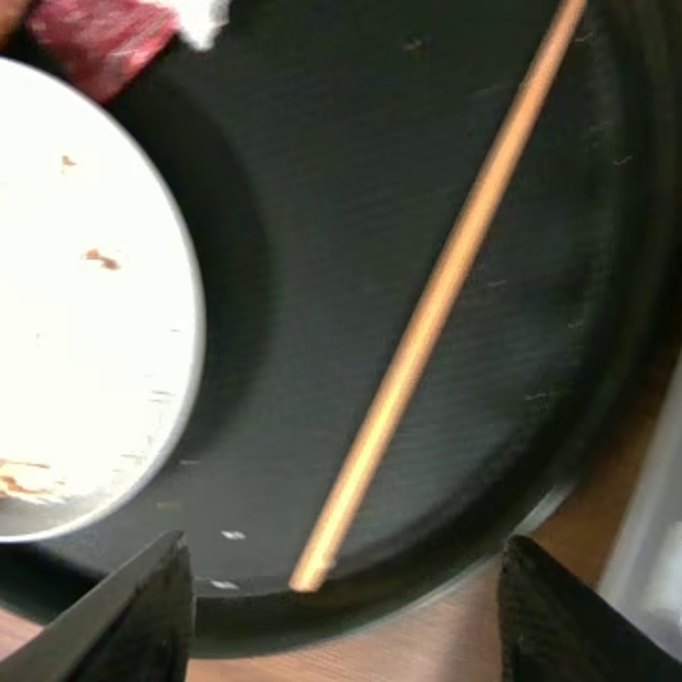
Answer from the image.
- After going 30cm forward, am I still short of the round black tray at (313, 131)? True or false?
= False.
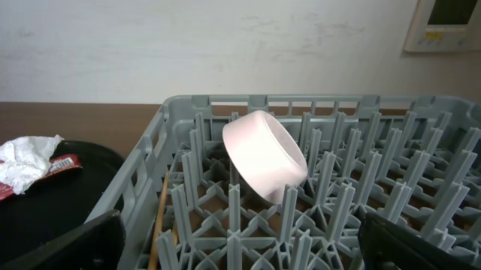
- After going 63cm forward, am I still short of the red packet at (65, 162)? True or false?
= False.
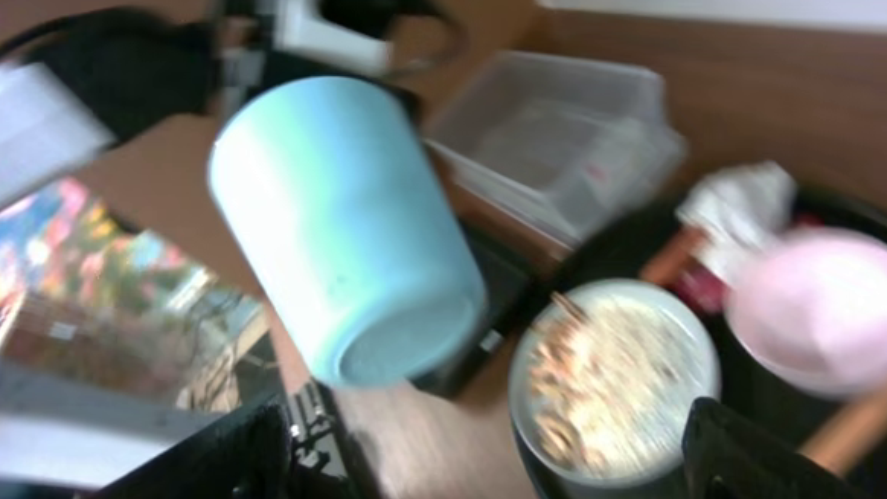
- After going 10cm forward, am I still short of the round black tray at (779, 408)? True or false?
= True.
